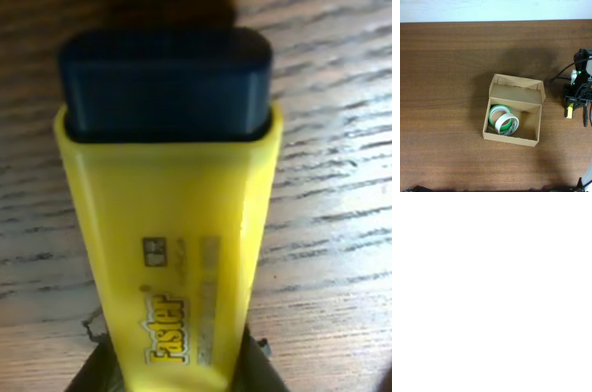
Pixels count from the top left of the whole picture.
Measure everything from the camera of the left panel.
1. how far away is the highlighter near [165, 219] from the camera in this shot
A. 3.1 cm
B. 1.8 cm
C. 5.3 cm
C
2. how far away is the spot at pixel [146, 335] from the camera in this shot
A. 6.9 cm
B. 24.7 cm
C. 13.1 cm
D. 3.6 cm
A
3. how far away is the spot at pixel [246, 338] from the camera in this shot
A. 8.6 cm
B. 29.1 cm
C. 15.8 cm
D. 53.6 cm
A
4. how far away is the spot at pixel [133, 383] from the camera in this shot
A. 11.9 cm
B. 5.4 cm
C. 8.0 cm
C
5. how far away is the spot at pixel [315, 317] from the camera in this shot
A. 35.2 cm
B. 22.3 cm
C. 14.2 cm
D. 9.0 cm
D
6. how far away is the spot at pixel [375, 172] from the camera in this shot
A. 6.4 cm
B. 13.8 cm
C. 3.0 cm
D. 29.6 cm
A
